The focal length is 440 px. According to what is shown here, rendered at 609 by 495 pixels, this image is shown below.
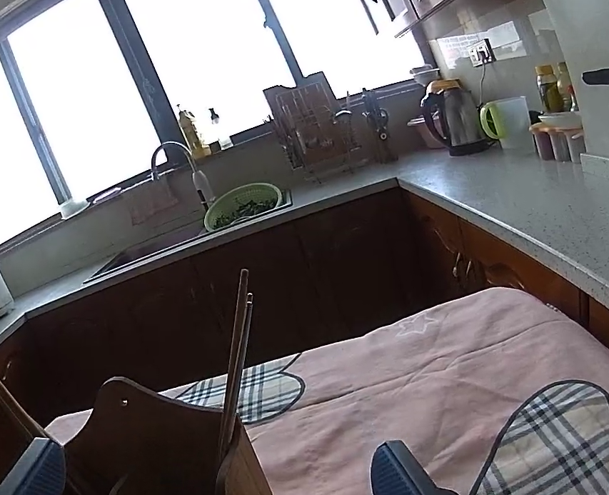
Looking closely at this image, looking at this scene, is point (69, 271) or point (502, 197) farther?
point (69, 271)

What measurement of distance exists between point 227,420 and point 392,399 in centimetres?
24.8

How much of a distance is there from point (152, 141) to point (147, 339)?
1.049 metres

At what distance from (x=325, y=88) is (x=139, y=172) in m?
0.994

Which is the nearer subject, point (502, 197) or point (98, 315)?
point (502, 197)

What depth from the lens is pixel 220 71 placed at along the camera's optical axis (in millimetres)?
1983

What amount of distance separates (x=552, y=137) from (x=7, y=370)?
1.809 meters

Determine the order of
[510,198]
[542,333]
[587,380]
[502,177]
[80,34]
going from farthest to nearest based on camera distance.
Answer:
1. [80,34]
2. [502,177]
3. [510,198]
4. [542,333]
5. [587,380]

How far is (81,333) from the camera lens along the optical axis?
1446 millimetres

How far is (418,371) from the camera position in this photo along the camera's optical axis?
478 millimetres

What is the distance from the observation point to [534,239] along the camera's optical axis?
0.594 meters

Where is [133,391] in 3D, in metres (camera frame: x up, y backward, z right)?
(-0.091, -0.256, -0.109)

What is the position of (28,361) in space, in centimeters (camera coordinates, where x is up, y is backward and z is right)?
(-39.5, -134.1, -100.6)

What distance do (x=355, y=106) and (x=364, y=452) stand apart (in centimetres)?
154.5

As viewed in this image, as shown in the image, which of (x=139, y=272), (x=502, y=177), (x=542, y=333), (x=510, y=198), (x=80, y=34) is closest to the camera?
(x=542, y=333)

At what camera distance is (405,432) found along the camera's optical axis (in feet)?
1.270

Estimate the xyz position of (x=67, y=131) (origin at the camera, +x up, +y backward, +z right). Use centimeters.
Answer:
(64.7, -198.7, -117.9)

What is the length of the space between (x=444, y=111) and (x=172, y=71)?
4.205ft

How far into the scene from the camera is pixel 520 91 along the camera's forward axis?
137.2cm

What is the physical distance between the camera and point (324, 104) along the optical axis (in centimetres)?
174.3

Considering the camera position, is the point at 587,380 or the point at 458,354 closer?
the point at 587,380

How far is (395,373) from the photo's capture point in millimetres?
492

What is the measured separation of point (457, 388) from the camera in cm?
42.4
